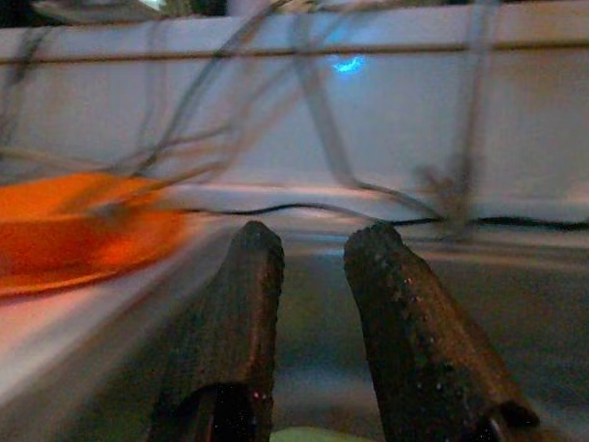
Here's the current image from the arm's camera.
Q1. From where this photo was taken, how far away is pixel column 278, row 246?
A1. 0.097 metres

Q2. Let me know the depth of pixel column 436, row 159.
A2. 0.417 metres

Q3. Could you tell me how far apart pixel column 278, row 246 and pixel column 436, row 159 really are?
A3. 0.365 metres

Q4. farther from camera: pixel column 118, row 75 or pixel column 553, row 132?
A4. Pixel column 118, row 75

